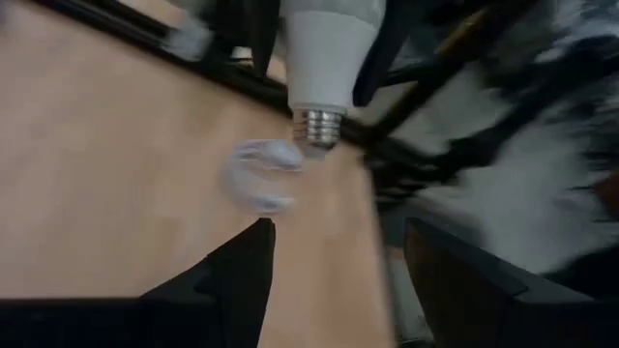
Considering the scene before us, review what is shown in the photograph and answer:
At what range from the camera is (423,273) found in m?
0.093

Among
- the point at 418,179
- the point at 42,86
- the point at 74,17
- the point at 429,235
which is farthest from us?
the point at 418,179

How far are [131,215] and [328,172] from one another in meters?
0.342

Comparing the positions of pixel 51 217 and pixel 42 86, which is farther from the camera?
pixel 42 86

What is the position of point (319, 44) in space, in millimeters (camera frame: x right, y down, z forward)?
(4, -61, 143)

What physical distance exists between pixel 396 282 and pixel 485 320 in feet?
1.623

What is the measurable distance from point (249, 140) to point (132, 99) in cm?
18.1

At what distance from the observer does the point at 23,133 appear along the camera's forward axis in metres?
0.350

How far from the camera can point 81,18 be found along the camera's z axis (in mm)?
484

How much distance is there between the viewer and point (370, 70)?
0.533ft

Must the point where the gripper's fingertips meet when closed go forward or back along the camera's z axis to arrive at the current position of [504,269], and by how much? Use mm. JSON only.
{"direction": "back", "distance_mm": 40}

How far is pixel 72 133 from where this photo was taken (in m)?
0.379

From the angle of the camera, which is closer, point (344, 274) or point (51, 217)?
point (51, 217)

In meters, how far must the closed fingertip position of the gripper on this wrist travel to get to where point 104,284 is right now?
0.310

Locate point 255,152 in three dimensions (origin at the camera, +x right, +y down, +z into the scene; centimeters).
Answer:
(-9.3, -4.1, 52.2)

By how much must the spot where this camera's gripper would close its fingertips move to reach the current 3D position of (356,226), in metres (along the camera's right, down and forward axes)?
(0.069, 0.068, 0.445)

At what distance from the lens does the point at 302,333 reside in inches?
15.44

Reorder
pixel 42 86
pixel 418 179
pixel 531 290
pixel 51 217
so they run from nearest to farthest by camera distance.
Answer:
pixel 531 290 < pixel 51 217 < pixel 42 86 < pixel 418 179

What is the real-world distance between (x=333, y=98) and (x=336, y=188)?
1.437 ft

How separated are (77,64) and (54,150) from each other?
0.155 metres

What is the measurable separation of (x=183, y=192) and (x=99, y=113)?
155 millimetres

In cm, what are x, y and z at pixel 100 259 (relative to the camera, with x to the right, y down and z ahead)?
(-21.9, 8.5, 32.1)

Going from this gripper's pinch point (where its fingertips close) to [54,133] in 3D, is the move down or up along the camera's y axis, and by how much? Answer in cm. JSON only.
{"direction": "up", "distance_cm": 7.0}

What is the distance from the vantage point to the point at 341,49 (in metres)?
0.145

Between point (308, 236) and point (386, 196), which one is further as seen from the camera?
point (386, 196)

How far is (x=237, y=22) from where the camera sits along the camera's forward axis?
1.404 feet

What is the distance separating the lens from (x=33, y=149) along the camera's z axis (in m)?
0.347
